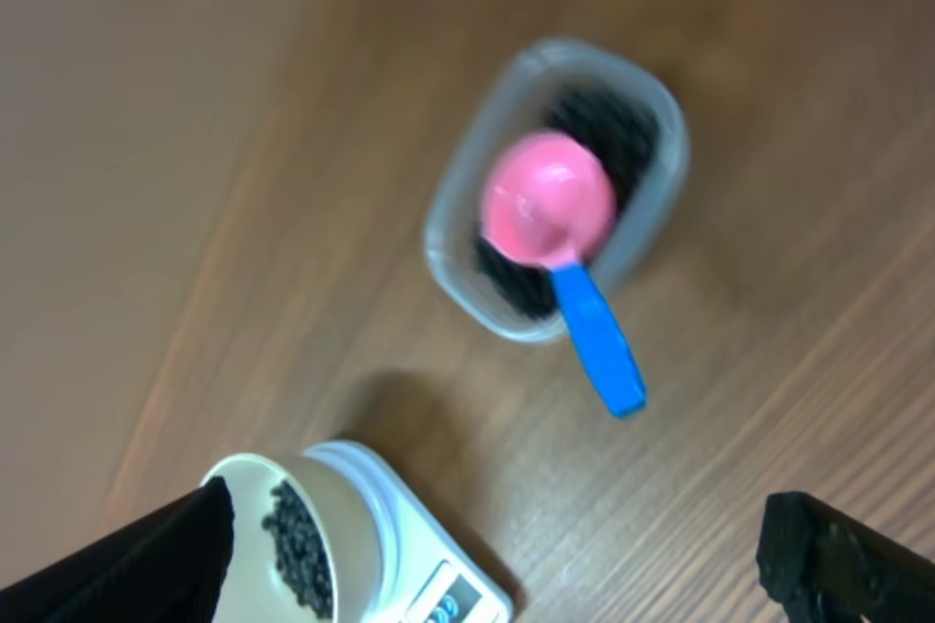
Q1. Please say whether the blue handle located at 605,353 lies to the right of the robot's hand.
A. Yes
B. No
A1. A

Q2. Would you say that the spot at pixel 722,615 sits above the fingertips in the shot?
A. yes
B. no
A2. B

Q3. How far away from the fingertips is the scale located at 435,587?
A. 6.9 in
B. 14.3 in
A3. B

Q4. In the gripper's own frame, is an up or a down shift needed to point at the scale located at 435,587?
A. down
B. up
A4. A

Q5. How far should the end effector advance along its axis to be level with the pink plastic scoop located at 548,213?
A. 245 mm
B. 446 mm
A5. A

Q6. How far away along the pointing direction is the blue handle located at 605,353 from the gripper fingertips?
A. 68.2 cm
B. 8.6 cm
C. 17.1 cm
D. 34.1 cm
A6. C

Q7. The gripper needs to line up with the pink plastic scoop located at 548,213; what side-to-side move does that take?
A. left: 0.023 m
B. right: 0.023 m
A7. B

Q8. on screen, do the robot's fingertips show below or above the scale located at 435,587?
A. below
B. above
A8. B

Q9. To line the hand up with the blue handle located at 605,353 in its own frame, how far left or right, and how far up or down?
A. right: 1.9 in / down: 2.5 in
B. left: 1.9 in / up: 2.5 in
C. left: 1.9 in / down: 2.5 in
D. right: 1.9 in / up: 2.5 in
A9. A

